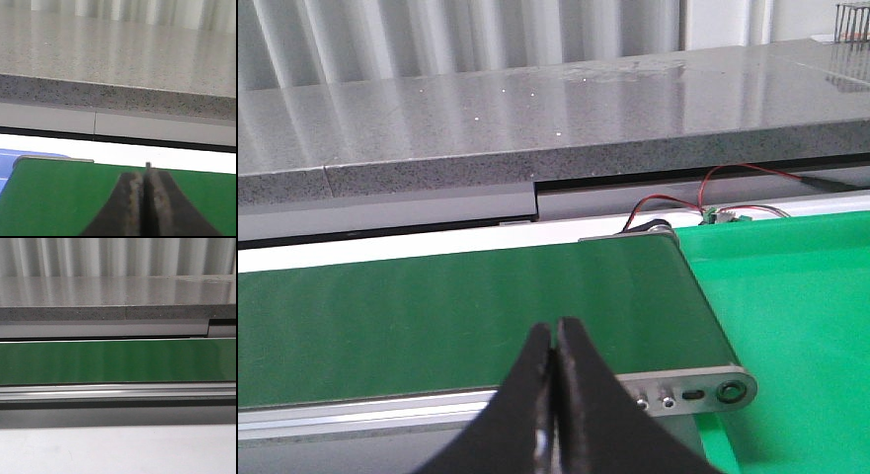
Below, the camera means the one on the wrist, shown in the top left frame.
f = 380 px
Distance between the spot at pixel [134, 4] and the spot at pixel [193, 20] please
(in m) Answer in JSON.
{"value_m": 0.168}
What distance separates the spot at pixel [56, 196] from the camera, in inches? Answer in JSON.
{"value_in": 13.3}
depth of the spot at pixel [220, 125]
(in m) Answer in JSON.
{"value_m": 0.577}
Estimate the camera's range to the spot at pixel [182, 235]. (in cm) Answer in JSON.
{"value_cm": 7.5}
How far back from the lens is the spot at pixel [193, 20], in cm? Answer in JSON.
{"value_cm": 101.8}
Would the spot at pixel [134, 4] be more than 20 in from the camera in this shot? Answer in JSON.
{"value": true}
